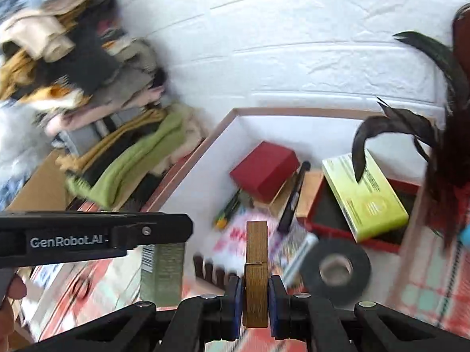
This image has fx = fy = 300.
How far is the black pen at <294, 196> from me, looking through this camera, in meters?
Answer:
0.417 m
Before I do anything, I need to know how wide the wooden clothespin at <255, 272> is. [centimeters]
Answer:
1.2 cm
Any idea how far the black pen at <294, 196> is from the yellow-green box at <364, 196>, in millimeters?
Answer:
110 mm
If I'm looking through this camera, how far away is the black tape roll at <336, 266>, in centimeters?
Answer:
32.2 cm
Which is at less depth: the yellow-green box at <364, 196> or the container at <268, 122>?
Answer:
the yellow-green box
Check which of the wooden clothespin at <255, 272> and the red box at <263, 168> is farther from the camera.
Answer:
the red box
